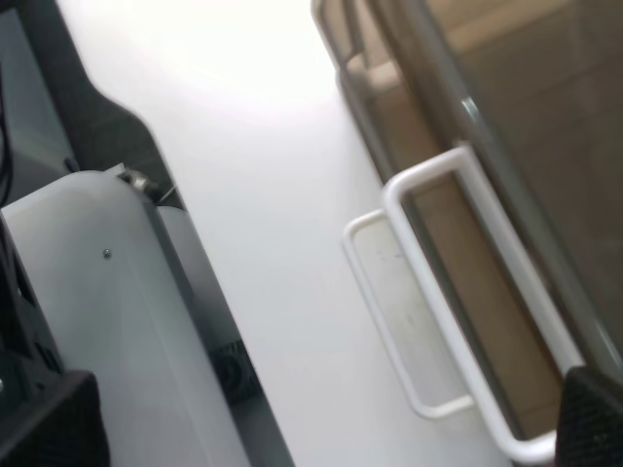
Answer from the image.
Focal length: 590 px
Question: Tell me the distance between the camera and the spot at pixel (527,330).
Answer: 335 mm

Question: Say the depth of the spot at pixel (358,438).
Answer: 348 mm

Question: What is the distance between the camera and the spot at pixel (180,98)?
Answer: 392 mm

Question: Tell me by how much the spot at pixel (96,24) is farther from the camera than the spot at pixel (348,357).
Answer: 55 mm

